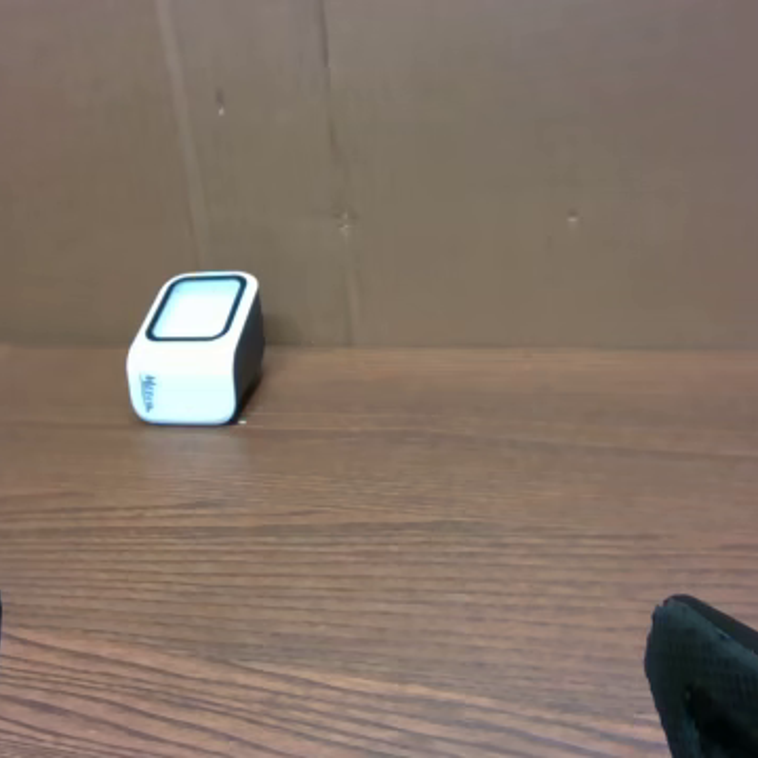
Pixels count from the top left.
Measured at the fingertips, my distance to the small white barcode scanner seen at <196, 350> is 44.1 cm.
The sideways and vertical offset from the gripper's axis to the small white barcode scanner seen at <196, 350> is 10.0 cm to the left and 12.7 cm down.
